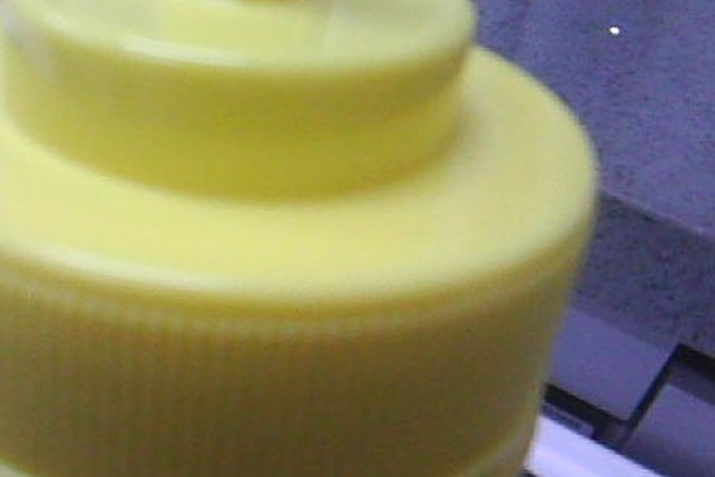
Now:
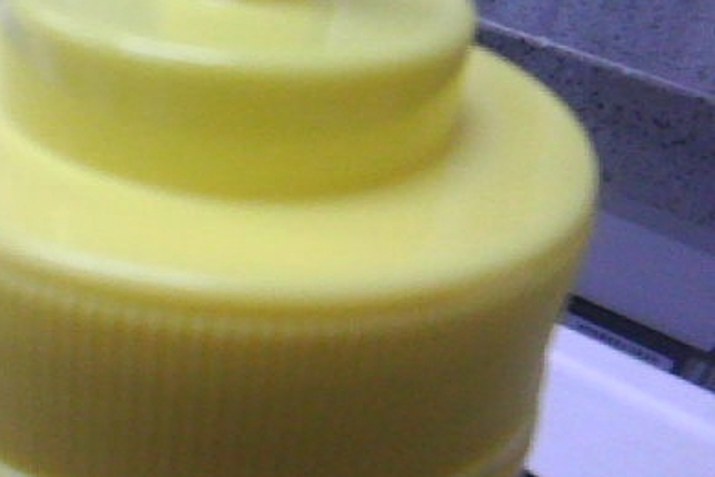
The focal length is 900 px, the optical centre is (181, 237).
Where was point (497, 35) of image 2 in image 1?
hidden
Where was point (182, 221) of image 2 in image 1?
moved
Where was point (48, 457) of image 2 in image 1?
moved
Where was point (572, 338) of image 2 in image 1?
hidden
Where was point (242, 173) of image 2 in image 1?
moved
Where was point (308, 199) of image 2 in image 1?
moved
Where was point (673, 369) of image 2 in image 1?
[593, 435]
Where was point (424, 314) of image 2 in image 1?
moved
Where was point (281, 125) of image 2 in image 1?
moved
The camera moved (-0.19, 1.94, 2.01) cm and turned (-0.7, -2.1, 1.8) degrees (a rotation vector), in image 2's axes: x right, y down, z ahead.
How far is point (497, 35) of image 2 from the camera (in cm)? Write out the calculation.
In image 1: hidden, so can't triangulate
Estimated depth: about 28.8 cm
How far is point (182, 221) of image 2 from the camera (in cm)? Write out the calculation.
In image 1: it moved, so can't triangulate
Estimated depth: about 6.2 cm
